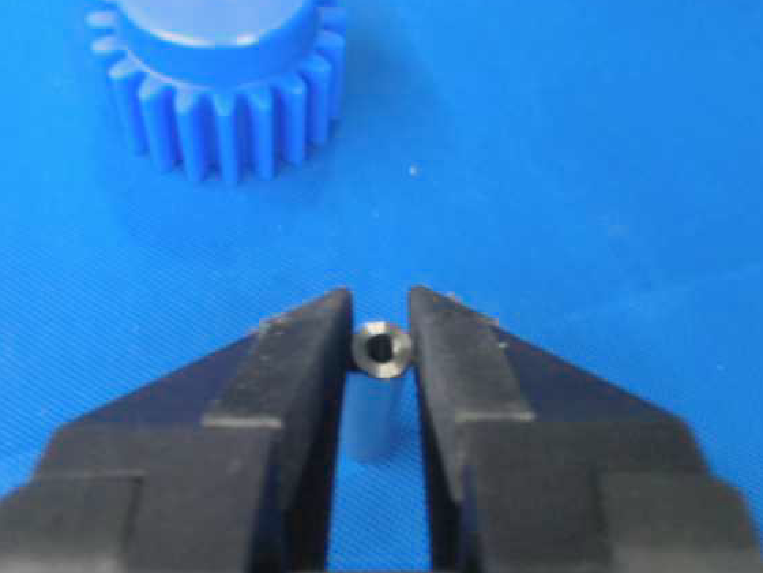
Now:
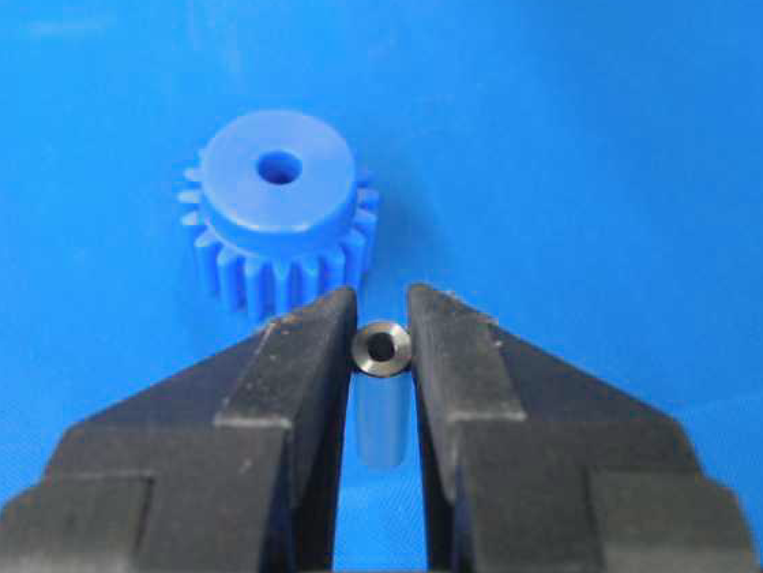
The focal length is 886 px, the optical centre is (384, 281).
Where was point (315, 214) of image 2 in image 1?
[264, 25]
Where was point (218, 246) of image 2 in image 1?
[140, 76]
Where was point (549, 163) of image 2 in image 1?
out of view
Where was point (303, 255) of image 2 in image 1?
[250, 85]
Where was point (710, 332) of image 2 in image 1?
[756, 181]
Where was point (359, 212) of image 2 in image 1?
[321, 33]
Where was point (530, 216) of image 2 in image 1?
[532, 54]
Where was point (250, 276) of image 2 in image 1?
[183, 113]
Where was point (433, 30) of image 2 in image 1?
out of view
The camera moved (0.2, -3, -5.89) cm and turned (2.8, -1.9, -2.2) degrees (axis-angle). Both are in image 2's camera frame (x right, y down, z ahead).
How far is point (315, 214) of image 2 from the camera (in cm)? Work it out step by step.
In image 1: (264, 25)
Lens distortion: small
Without the rotation = (264, 25) rotated by (-2.8, 1.9, 2.2) degrees = (304, 68)
Disparity in y = 68 - 214 = -146 px
Pixels from centre = 68 - 281 = -213 px
Depth = (focal length × move down - pixels from centre × move ahead) / disparity = (886 × (-3) - (-213) × (-5.89)) / (-146) = (-2658 - 1254.57) / (-146) = -3912.57 / (-146) = 26.8 cm
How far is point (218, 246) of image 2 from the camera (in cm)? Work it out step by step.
In image 1: (140, 76)
Lens distortion: small
Without the rotation = (140, 76) rotated by (-2.8, 1.9, 2.2) degrees = (181, 114)
Disparity in y = 114 - 246 = -132 px
Pixels from centre = 114 - 281 = -167 px
Depth = (focal length × move down - pixels from centre × move ahead) / disparity = (886 × (-3) - (-167) × (-5.89)) / (-132) = (-2658 - 983.63) / (-132) = -3641.63 / (-132) = 27.6 cm
